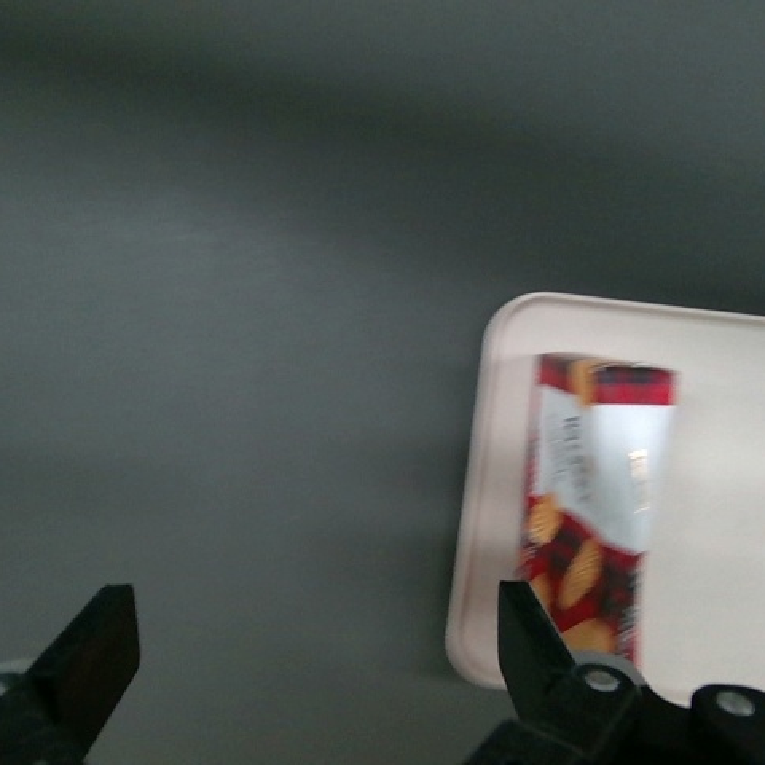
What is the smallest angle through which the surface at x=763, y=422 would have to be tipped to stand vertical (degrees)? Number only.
90
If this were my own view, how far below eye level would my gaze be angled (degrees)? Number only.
86
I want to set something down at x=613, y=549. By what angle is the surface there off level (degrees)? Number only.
74
